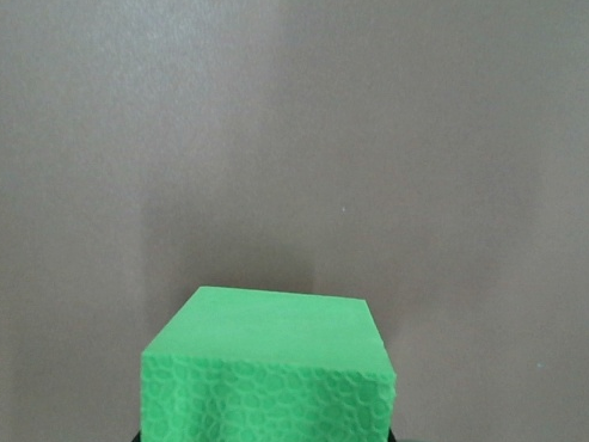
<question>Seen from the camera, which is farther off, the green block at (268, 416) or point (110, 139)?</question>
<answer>I think point (110, 139).</answer>
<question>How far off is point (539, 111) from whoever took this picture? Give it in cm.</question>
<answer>Point (539, 111) sits about 17.7 centimetres away.</answer>
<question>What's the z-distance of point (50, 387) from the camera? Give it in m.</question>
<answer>Close to 0.172 metres.</answer>
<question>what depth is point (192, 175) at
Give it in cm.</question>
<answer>The camera is 17.0 centimetres from point (192, 175).</answer>
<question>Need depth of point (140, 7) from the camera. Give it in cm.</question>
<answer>About 16.4 centimetres from the camera.</answer>
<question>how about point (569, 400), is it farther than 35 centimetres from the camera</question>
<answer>No.</answer>
